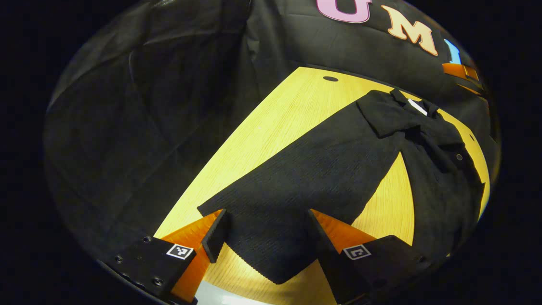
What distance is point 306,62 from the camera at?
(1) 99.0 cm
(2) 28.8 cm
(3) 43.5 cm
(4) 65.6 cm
(4) 65.6 cm

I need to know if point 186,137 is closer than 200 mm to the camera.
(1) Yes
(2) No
(2) No

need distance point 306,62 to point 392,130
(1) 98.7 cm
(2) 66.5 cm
(2) 66.5 cm

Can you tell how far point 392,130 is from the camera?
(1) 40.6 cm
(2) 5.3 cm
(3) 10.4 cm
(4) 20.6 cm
(4) 20.6 cm

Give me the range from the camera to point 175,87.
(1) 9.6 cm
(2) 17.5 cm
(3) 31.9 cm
(3) 31.9 cm

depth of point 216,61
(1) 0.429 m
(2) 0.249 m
(1) 0.429 m

